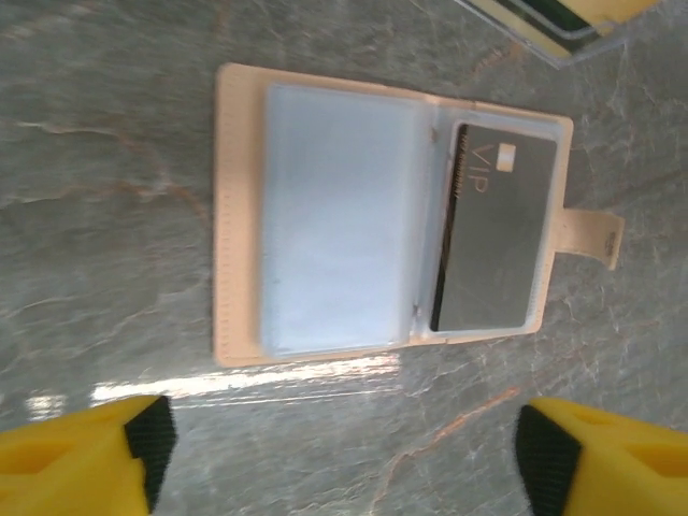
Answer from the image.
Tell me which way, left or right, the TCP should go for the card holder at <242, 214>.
left
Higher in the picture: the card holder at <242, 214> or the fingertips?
the card holder at <242, 214>
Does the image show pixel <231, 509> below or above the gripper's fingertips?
below
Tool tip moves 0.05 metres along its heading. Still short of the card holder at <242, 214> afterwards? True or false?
true
